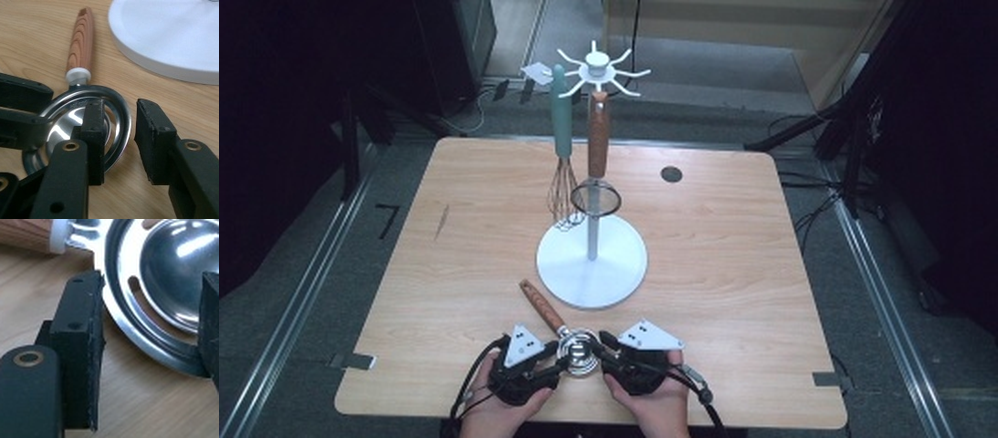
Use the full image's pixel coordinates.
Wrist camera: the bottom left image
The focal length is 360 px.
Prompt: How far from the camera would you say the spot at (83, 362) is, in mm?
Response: Looks like 70 millimetres.

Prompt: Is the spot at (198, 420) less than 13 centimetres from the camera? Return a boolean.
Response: True

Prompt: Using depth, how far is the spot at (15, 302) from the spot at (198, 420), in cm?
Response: Roughly 6.4 centimetres in a straight line.

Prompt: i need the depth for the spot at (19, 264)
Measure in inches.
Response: Around 4.6 inches.

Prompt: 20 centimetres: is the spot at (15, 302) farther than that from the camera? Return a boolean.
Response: False

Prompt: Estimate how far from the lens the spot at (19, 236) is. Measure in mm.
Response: The camera is 107 millimetres from the spot at (19, 236).

